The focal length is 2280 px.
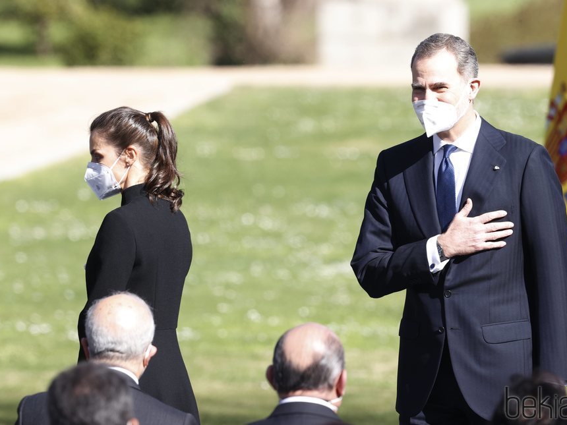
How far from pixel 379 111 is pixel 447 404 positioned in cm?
4264

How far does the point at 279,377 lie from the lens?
6.34 meters

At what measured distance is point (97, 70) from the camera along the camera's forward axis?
60123 mm

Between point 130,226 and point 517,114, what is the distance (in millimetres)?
39983

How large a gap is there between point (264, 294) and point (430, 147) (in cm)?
2000

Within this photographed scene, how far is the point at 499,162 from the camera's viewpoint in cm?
817

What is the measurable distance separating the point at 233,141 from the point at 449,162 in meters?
39.2

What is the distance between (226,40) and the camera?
6832 cm

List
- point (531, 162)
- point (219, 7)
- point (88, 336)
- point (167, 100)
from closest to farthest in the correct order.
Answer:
point (88, 336)
point (531, 162)
point (167, 100)
point (219, 7)

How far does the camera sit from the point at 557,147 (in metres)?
13.6

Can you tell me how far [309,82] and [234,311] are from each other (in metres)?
29.8

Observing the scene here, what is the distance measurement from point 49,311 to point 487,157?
18339 millimetres

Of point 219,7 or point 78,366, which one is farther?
point 219,7

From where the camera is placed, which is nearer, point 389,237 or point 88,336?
point 88,336

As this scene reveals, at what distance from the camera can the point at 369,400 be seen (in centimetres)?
1904

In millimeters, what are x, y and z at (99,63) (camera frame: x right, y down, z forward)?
(-5507, -4453, 68033)

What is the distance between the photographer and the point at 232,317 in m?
26.0

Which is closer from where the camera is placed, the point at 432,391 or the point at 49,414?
the point at 49,414

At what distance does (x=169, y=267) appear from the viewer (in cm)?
857

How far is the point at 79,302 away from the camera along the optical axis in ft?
88.9

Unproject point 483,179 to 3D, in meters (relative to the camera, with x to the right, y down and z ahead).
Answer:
(0.72, -0.12, 8.15)

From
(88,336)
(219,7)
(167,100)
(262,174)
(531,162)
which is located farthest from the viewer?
(219,7)

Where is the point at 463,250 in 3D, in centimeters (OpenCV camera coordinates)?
(63, 13, 794)
